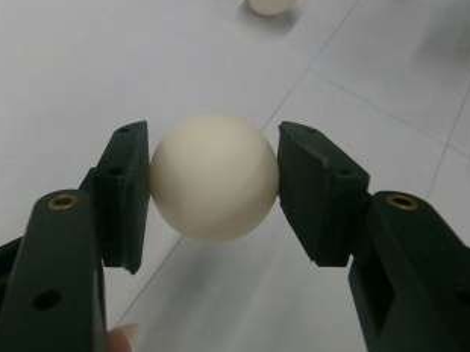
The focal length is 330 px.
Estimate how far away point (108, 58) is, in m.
0.20
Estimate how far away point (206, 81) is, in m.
0.20
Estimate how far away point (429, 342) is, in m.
0.05
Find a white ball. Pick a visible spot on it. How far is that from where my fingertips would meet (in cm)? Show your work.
Where the fingertips would meet: at (206, 163), depth ≈ 10.8 cm
White ball: at (193, 193), depth ≈ 10.1 cm
Forward = object depth − fingertip depth = 10.1 − 10.8 = -0.7 cm
Right of the fingertips ≈ -0.4 cm
Down from the fingertips ≈ 0.9 cm
Total distance = √(forward² + right² + down²) = √((-0.7)² + (-0.4)² + 0.9²) = 1.2 cm
